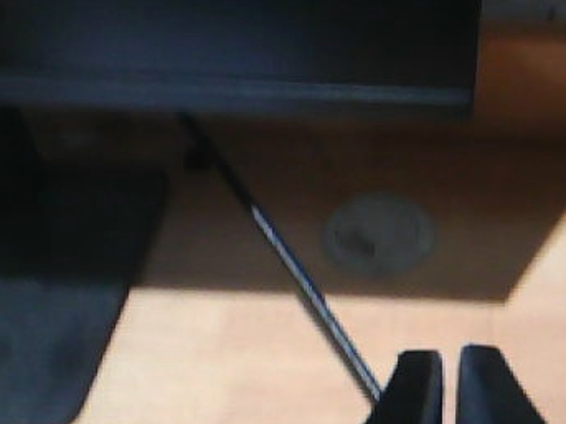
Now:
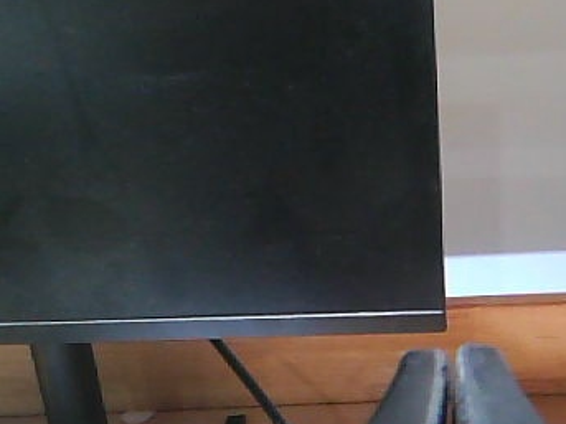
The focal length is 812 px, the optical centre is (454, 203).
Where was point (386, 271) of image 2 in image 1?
[393, 37]
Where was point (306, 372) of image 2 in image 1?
hidden
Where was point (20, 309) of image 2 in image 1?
out of view
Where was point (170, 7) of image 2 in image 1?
out of view
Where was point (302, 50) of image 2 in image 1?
out of view
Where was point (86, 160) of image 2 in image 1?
out of view
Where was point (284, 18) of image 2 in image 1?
out of view
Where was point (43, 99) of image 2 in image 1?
out of view
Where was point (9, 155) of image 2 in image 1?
out of view
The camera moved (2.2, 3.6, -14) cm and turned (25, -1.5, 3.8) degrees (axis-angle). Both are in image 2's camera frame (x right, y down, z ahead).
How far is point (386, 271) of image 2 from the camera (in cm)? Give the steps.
Same point in image 1: (393, 37)
Lens distortion: small
With the camera's turn undone = (393, 37) rotated by (-25, 1.5, -3.8) degrees = (415, 401)
Disparity in y = 401 - 271 = 130 px
Pixels from centre = 401 - 203 = 198 px
Depth = (focal length * move down - pixels from centre * move ahead) / disparity = (812 * 3.6 - 198 * (-14)) / 130 = (2923.2 - (-2772)) / 130 = 5695.2 / 130 = 43.8 cm
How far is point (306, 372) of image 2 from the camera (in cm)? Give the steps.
Same point in image 1: hidden, so can't triangulate
Depth by eye: about 65.4 cm
